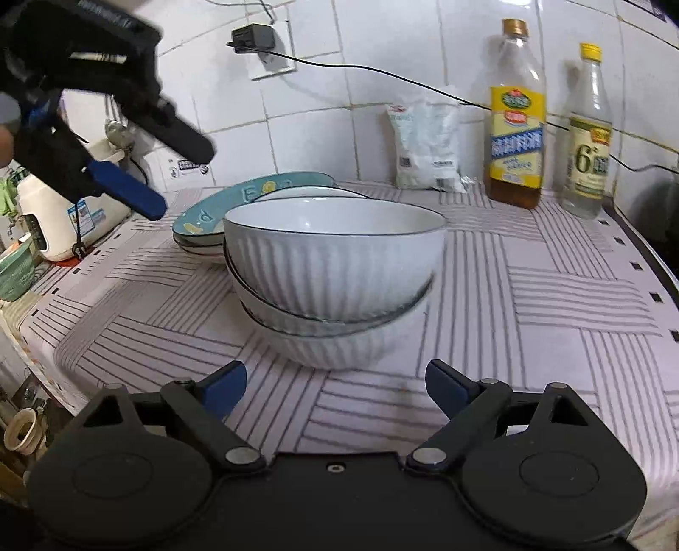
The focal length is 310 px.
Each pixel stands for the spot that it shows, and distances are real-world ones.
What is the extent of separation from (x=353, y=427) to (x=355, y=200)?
5.55 inches

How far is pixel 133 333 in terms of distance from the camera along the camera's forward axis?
10.67 inches

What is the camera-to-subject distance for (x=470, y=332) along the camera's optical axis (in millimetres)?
217

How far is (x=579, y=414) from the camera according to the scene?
6.4 cm

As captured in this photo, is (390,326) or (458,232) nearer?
(390,326)

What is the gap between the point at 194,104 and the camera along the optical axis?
19.41 inches

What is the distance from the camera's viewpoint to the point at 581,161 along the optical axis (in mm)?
299

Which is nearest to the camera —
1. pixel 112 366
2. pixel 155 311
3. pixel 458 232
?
pixel 112 366

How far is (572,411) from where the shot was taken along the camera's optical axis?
0.220 feet

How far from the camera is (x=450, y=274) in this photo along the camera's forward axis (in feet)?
0.903

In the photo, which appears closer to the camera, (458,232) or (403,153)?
(458,232)

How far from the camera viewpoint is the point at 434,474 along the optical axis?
0.172ft

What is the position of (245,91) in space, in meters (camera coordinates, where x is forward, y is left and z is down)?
(0.458, 0.161, -0.356)

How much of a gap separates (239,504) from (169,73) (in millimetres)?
705

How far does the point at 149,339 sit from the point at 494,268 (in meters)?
0.334

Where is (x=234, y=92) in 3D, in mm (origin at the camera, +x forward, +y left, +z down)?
(464, 184, -361)

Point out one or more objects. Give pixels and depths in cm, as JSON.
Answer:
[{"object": "stacked white ribbed bowls", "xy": [335, 271], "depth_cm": 12.5}, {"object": "striped tablecloth", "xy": [551, 296], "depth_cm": 23.2}]

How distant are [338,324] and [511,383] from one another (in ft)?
0.407
